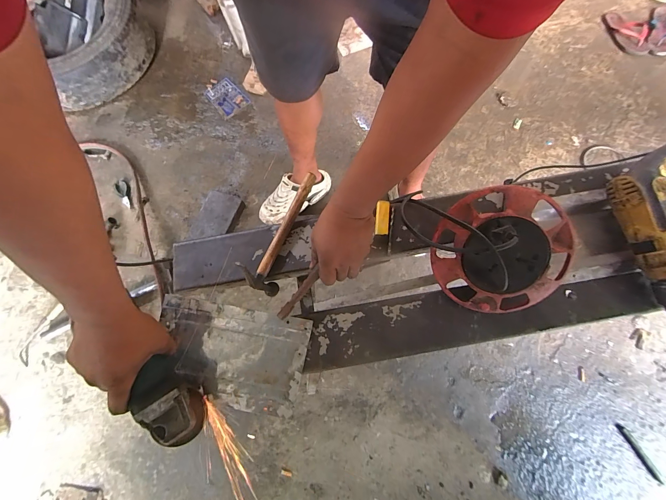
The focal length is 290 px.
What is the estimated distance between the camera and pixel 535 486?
0.92 meters

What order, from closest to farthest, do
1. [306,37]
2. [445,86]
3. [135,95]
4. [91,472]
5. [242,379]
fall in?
[445,86] → [242,379] → [306,37] → [91,472] → [135,95]

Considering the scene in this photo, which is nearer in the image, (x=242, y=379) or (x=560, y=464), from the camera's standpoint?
(x=242, y=379)

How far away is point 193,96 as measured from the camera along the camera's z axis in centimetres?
127.7

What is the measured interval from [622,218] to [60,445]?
1554 millimetres

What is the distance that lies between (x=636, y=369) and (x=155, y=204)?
191.1 centimetres

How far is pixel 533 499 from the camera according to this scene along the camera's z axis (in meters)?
0.91

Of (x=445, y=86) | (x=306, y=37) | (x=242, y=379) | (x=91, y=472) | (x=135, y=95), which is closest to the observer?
(x=445, y=86)

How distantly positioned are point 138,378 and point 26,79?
1.190 feet

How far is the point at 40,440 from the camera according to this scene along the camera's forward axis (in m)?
0.90

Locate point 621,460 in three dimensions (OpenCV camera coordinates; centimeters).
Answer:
(97.6, 71.0, 97.6)

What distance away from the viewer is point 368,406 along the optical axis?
935mm

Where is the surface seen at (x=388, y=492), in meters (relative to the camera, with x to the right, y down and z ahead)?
(0.168, 0.736, 0.876)

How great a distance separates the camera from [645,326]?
40.58 inches

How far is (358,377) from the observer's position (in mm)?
958

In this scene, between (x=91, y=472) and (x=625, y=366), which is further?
(x=625, y=366)

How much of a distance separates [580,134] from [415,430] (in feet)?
4.04

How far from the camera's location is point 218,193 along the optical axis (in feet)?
3.56

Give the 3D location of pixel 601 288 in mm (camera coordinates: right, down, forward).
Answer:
(482, 69, 518)

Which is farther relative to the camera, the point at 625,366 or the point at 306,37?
the point at 625,366

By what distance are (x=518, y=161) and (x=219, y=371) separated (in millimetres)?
1220

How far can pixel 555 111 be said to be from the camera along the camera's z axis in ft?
3.71

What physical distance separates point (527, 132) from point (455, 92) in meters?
1.12
